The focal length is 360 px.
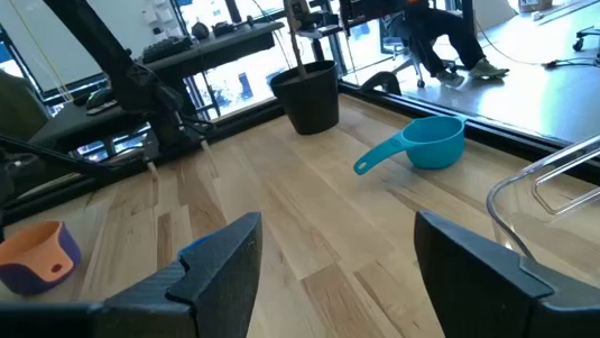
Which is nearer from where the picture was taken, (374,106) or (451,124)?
(451,124)

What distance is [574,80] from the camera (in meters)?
2.345

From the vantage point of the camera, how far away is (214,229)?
1.476ft

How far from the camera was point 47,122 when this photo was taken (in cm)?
118.7

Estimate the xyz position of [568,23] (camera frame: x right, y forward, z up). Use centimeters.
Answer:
(245.1, 321.8, 133.4)

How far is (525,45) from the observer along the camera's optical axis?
10.003 ft

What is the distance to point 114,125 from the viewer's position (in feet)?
3.432

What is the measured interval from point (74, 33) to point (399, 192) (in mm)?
552

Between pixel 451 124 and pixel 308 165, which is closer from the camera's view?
pixel 451 124

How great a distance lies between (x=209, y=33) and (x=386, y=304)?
1.223 metres

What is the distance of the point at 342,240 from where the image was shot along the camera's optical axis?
362 millimetres

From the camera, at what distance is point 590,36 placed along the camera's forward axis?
105.57 inches

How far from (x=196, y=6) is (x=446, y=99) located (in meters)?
1.980

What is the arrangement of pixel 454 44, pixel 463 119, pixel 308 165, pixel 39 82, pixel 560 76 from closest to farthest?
pixel 463 119
pixel 308 165
pixel 39 82
pixel 560 76
pixel 454 44

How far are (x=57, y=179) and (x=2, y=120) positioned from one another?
597 millimetres

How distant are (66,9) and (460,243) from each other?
65.6 centimetres

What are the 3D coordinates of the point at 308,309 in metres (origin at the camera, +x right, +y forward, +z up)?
(0.008, 0.298, -0.115)

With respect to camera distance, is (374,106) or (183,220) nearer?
(183,220)

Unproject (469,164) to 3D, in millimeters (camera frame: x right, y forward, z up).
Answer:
(194, 409, 5)

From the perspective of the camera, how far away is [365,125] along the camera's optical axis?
0.598 m

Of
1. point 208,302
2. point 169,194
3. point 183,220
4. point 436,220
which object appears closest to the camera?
point 208,302

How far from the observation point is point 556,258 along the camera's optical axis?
10.59 inches

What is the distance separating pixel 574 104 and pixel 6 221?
261.6 centimetres
